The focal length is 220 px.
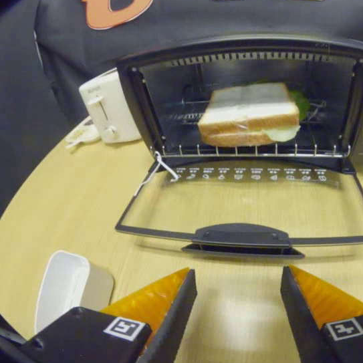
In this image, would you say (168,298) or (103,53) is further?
(103,53)

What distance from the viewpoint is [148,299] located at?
0.344 feet

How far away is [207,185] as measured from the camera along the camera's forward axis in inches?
11.23

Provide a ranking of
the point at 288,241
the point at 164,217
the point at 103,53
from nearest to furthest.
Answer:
the point at 288,241
the point at 164,217
the point at 103,53

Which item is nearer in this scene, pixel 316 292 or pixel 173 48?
pixel 316 292

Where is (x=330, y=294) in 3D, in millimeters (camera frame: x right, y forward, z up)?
(76, 81, -74)

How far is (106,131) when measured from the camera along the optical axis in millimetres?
416

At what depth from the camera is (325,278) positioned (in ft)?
0.491

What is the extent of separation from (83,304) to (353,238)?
25.8 cm

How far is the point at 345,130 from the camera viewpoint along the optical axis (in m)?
0.188

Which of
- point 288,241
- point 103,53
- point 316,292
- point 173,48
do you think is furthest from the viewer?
point 103,53

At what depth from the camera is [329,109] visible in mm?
224

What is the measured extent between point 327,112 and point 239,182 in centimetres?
17.0

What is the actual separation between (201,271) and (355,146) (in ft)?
0.795

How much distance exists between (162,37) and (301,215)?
68.3 cm

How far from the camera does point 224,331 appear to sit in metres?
0.141

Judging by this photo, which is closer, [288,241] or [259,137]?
[288,241]

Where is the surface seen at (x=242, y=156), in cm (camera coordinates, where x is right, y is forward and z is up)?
(7.3, 25.0, 3.5)

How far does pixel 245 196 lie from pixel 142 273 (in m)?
0.161

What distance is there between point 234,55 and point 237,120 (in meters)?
0.081

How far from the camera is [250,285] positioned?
173 millimetres

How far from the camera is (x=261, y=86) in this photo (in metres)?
0.249

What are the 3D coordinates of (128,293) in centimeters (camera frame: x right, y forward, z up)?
(-6.5, 19.4, -13.2)
